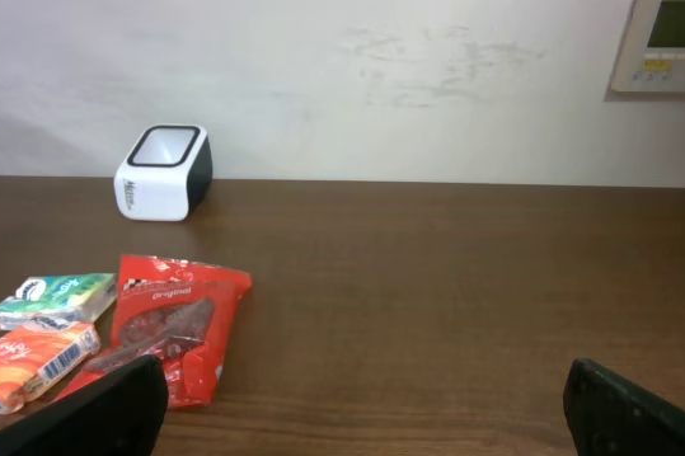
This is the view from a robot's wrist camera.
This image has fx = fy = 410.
Query: Quick one: fingertip distance to the orange pack located at (27, 361)?
Result: 29.6 centimeters
Query: Looking at this frame, how far are the fingertips from the red bag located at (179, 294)?
Result: 28.2 centimeters
Query: Ignoring left-right and up-down, how far ahead of the fingers along the approach axis is the barcode located at (66, 360)?
Result: 15.3 centimeters
